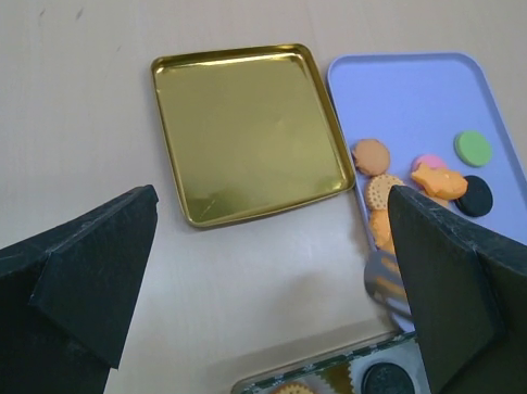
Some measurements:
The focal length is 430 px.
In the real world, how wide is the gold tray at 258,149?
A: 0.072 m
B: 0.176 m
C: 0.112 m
B
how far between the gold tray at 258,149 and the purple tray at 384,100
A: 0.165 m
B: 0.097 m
A
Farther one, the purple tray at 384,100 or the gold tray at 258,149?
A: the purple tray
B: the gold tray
A
